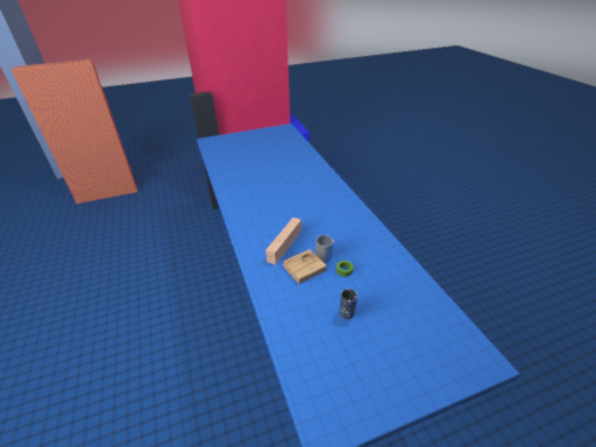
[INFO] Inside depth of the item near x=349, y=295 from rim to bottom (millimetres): 70
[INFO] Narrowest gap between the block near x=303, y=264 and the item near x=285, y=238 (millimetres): 25
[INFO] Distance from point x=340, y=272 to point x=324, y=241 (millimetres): 116
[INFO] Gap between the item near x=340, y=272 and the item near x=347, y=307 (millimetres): 110
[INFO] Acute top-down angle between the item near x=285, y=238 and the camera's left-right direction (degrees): 64
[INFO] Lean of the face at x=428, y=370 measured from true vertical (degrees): 90
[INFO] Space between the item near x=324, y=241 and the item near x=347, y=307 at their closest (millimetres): 172
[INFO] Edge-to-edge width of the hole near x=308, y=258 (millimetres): 43
